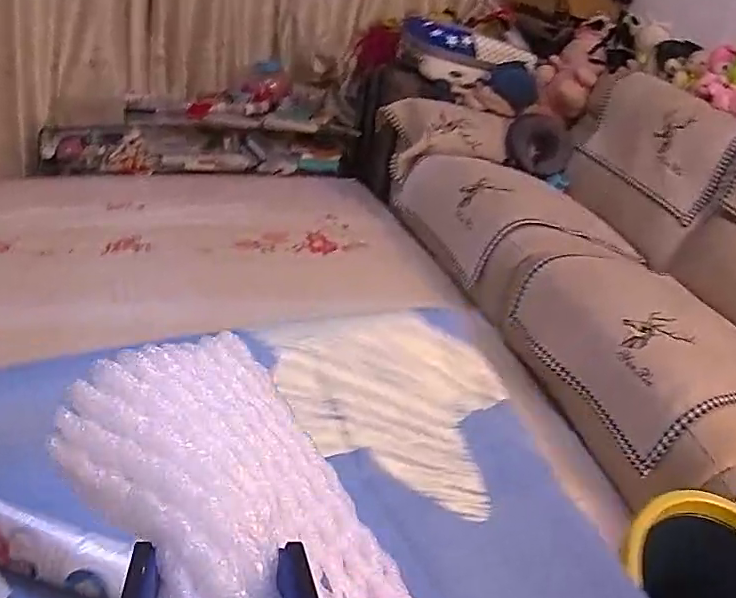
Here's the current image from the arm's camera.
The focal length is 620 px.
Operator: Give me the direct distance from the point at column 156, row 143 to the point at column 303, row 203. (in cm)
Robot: 66.0
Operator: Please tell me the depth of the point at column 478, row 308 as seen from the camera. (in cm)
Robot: 170.8
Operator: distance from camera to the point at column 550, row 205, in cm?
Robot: 177.2
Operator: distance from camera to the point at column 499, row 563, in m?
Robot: 0.298
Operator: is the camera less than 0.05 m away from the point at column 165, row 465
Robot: No
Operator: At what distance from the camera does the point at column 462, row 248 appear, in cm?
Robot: 174.4
